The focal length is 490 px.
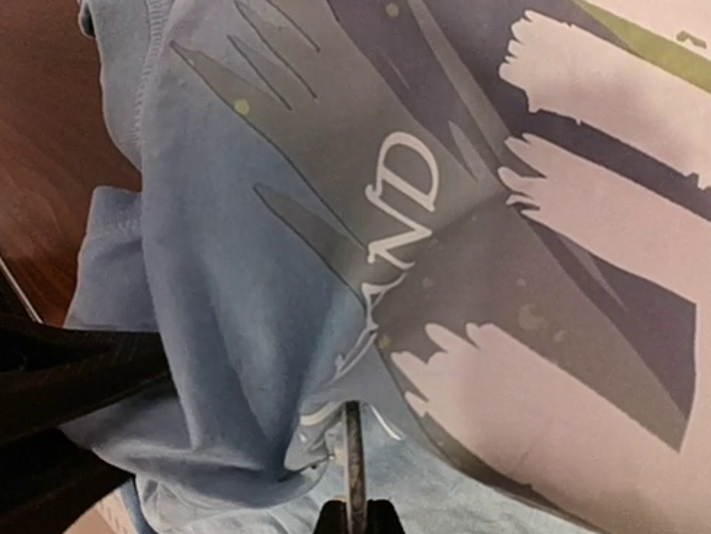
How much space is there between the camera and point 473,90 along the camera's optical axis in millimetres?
94

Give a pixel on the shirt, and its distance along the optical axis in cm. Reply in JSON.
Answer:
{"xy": [237, 293], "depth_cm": 10.1}

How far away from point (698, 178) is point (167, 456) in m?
0.117

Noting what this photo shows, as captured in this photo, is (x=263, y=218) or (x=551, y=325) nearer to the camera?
(x=551, y=325)

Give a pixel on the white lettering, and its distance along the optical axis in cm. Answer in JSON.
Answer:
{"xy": [390, 191], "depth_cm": 10.2}

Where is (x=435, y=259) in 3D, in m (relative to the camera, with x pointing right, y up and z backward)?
(0.016, 0.001, -0.099)

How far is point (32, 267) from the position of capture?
0.302 m

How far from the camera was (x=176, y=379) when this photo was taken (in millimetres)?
92

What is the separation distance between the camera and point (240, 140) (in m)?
0.101

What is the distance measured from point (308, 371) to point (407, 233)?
3.7 cm

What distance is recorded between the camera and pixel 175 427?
0.310ft

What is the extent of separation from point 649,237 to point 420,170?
4.8 cm

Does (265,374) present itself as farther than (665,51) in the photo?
Yes

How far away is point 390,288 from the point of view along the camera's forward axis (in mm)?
106

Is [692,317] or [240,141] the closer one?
[692,317]

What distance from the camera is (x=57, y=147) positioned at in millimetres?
243

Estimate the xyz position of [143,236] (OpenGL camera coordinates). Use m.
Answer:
(-0.045, 0.006, -0.098)

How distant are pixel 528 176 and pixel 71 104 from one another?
0.788ft

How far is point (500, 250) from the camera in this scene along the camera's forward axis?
0.090 m
